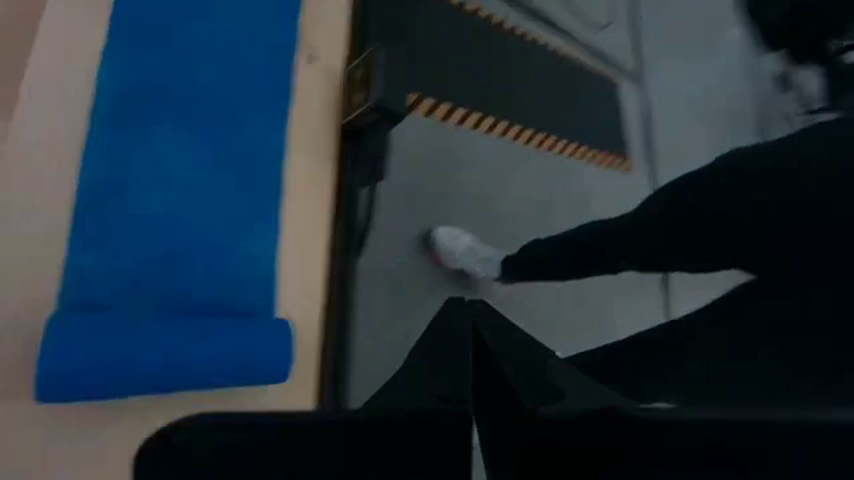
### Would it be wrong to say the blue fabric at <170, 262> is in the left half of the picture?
no

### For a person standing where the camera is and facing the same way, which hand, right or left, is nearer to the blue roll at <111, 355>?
left

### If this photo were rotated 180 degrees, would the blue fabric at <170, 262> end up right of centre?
yes

